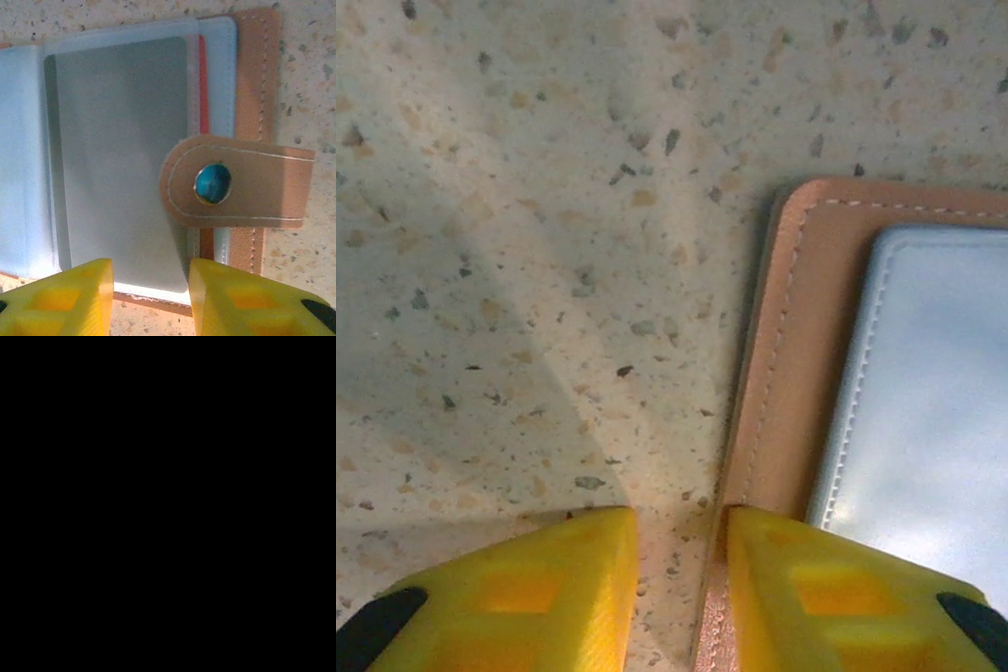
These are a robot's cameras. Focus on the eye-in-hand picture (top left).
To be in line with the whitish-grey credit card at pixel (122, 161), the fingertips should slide 0.4 inches left.
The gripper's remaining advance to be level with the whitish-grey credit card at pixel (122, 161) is 0.9 inches.
